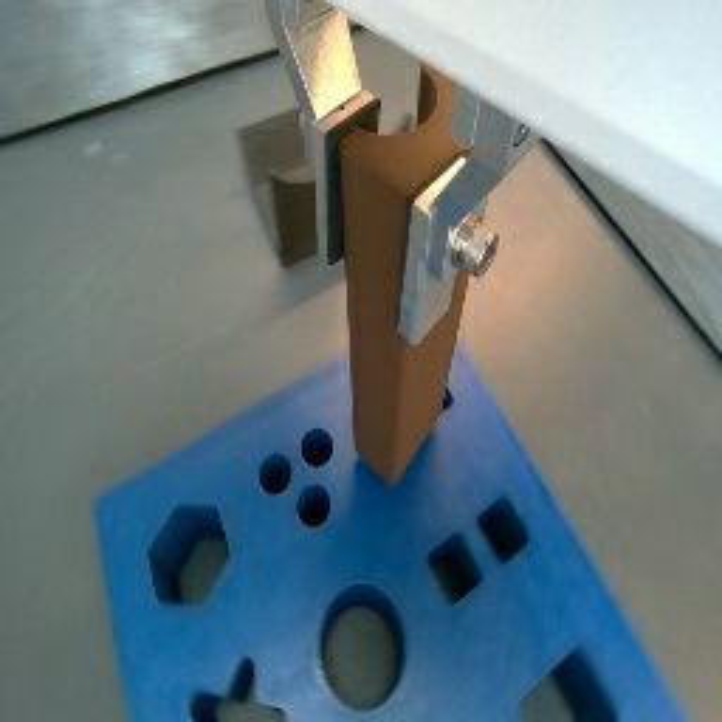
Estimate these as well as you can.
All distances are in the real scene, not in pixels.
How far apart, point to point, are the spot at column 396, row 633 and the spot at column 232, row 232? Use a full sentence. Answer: A string stretched from the spot at column 396, row 633 to the spot at column 232, row 232 would measure 11.3 inches.
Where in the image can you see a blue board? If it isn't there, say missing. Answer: column 537, row 607
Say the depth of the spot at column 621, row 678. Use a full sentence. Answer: The spot at column 621, row 678 has a depth from the camera of 8.4 inches.
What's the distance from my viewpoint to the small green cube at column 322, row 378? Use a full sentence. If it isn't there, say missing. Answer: missing
